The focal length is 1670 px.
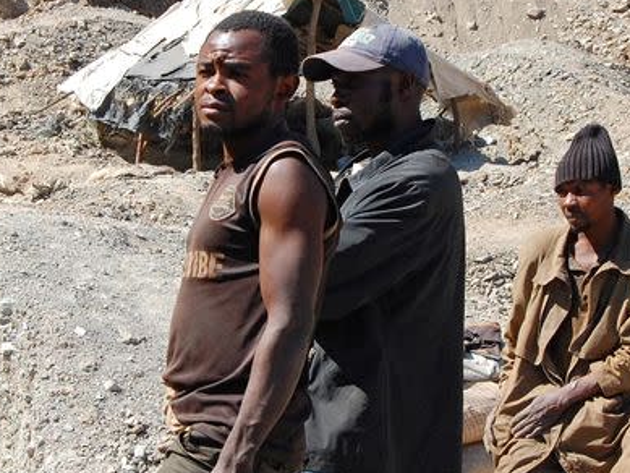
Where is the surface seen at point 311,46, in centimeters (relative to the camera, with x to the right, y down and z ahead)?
(-2, -152, 1340)

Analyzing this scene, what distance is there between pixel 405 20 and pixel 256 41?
60.1 ft

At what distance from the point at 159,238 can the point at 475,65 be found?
309 inches

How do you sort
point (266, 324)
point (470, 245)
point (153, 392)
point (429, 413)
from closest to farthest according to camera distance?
point (266, 324)
point (429, 413)
point (153, 392)
point (470, 245)

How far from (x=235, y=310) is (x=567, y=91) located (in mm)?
12328

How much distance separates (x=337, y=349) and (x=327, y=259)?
1.22 ft

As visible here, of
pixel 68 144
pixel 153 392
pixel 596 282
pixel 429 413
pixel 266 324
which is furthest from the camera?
pixel 68 144

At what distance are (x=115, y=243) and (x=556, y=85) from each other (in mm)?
7666

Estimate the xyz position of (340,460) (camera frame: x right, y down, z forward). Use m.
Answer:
(0.05, 0.44, 3.28)

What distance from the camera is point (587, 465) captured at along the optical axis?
4.45 meters

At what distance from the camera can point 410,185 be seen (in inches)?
135

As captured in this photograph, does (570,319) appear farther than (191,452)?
Yes

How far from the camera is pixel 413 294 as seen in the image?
3433 millimetres

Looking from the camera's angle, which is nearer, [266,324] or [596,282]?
[266,324]

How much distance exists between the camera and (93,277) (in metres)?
7.53

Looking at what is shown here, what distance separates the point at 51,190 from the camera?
1185cm

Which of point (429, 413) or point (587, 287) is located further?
point (587, 287)

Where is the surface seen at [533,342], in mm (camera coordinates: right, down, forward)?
(604, 293, 4607)

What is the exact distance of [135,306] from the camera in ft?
24.0

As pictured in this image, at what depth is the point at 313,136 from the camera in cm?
1325

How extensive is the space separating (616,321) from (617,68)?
39.7 ft

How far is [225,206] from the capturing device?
2.97m

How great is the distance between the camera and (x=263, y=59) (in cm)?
309
